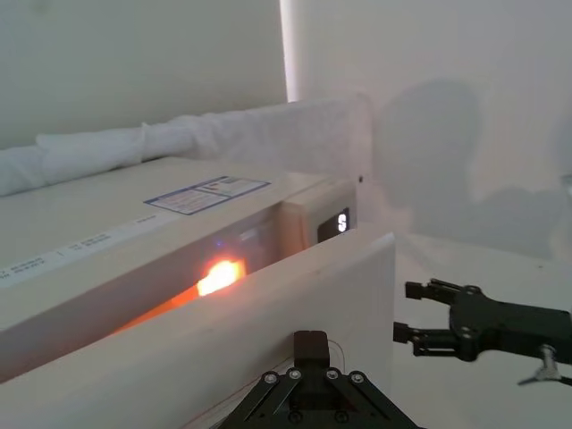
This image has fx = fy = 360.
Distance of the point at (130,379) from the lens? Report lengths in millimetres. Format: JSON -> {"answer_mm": 134}
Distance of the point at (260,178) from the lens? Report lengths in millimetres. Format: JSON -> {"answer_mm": 347}
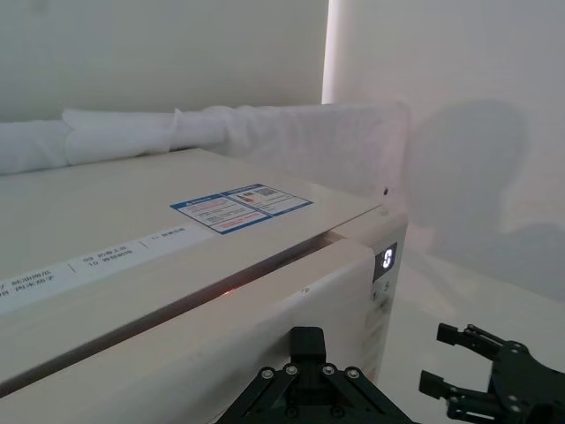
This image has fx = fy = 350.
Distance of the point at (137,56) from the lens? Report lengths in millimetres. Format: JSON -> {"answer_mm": 500}
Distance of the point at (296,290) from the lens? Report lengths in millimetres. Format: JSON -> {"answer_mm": 174}
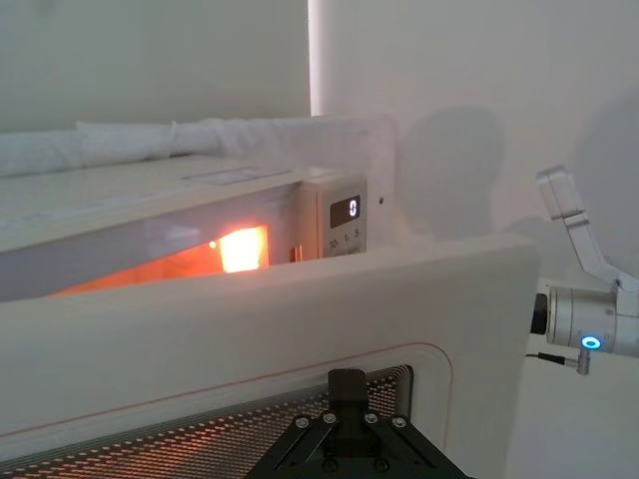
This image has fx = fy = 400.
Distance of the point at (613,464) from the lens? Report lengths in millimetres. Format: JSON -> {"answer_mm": 940}
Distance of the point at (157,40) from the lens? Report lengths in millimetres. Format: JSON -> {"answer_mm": 652}
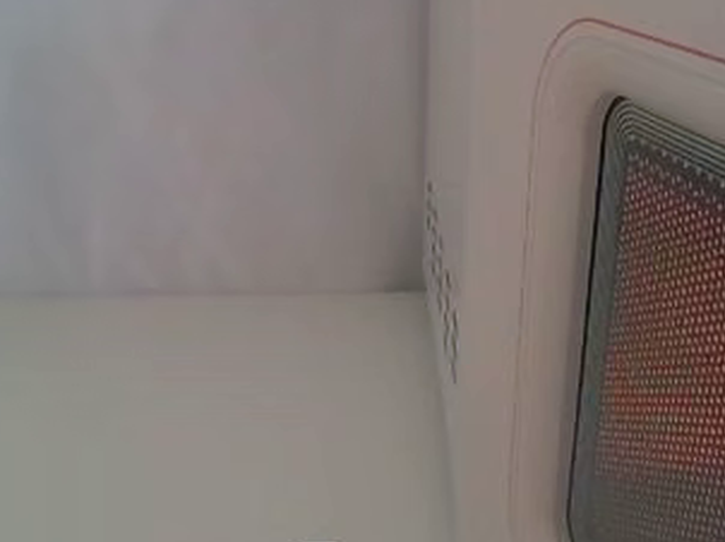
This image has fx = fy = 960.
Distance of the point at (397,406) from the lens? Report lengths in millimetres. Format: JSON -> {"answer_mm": 472}
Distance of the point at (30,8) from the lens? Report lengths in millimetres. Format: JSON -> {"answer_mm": 518}
